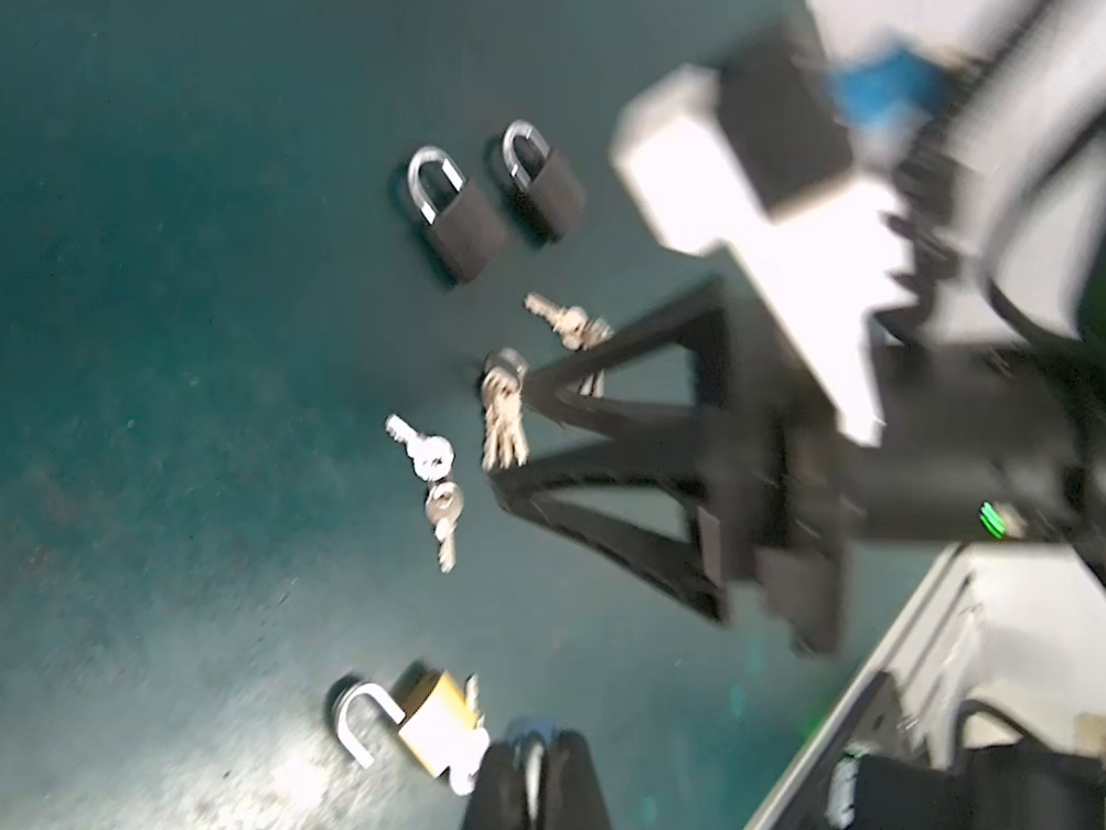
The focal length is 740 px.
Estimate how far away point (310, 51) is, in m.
0.280
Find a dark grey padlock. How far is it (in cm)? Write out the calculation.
Position in the image: (463, 231)
Endpoints: (408, 167), (490, 260)
Size in pixels = sqrt((490 - 408)^2 + (260 - 167)^2) = 124 px
Real size: about 4.8 cm
Depth = focal length * real size / size in pixels = 740 * 4.8 / 124 = 28.6 cm
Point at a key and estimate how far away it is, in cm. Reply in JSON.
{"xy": [441, 507], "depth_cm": 29.1}
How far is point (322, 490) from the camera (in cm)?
26.0
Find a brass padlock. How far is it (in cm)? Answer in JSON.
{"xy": [435, 717], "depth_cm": 26.7}
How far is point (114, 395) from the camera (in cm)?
21.9
